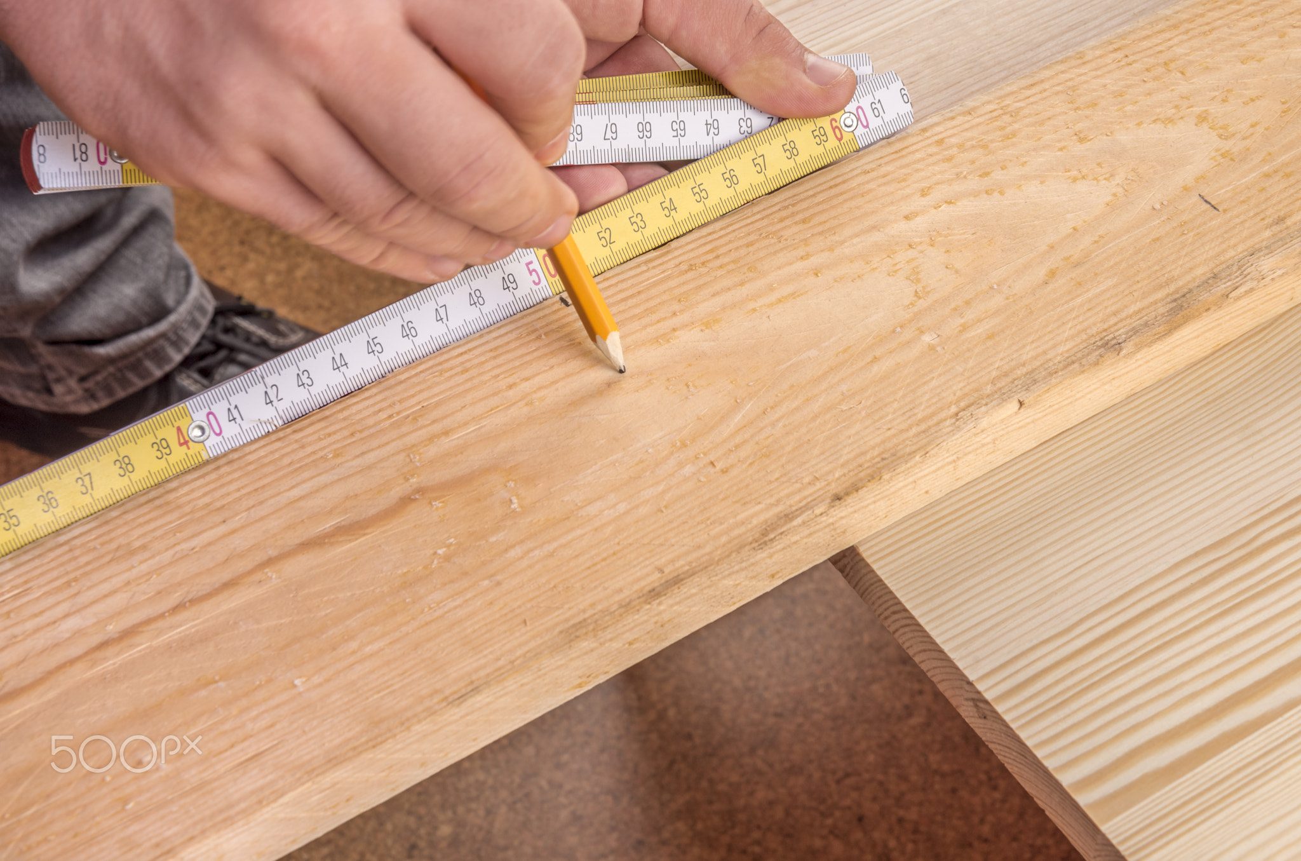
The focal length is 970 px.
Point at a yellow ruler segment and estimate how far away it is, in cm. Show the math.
Position in the image: (707, 190)
Edges: (579, 250), (839, 130)
Span in pixels = sqrt((839 - 579)^2 + (250 - 130)^2) = 286 px
True span: about 8.5 cm
Distance from the camera = focal length * true span / span in pixels = 970 * 8.5 / 286 = 28.8 cm
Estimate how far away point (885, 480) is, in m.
0.25
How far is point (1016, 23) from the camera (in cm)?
31.6
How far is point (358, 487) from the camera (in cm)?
25.9
